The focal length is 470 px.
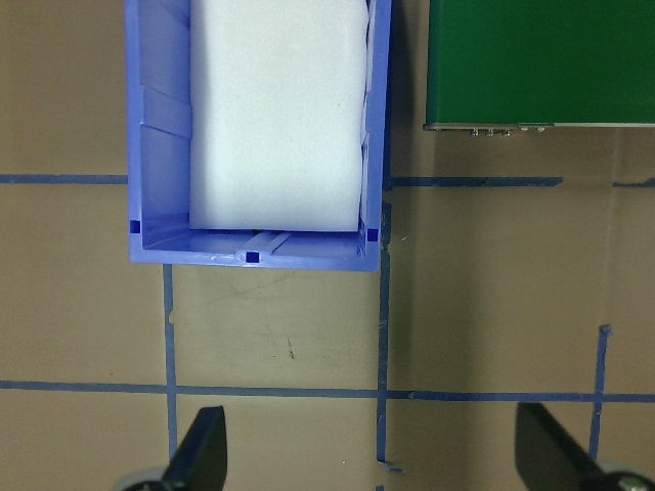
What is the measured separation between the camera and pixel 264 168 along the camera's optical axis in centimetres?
48.8

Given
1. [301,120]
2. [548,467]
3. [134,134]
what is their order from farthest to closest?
[301,120]
[134,134]
[548,467]

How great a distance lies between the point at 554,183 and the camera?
499 millimetres

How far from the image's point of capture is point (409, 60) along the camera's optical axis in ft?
1.61

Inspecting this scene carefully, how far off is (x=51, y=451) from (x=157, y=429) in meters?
0.14

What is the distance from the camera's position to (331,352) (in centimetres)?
53.6

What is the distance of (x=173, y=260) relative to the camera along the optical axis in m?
0.40

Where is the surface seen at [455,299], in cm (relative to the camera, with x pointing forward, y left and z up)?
(52.1, -13.7, -5.8)

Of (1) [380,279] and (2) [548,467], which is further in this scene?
(1) [380,279]

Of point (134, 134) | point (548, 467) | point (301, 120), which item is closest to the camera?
point (548, 467)

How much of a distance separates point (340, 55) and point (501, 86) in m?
0.16

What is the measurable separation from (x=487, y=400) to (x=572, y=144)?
29.3 centimetres

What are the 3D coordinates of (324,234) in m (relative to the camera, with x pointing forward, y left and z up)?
(0.503, 0.007, 0.012)

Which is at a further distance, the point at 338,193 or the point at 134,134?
the point at 338,193

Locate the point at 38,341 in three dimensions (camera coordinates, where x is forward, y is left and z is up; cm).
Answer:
(55.4, 34.4, -11.1)

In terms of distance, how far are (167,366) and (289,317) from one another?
15.5 centimetres

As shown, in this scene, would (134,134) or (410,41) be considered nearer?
(134,134)

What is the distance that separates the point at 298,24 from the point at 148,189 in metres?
0.22

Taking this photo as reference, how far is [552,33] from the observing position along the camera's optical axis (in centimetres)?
41.6

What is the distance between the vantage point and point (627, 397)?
0.53 m

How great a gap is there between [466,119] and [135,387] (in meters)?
0.47

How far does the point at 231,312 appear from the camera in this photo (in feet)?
1.76

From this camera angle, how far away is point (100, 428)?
0.56 meters
